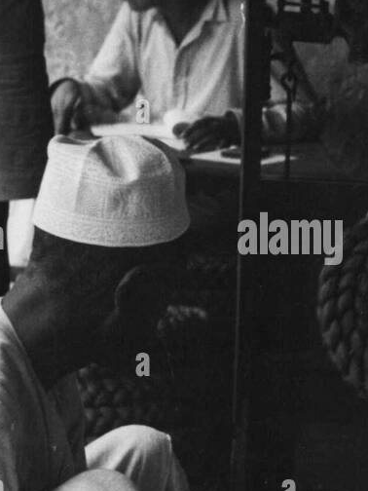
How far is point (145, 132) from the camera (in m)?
3.307
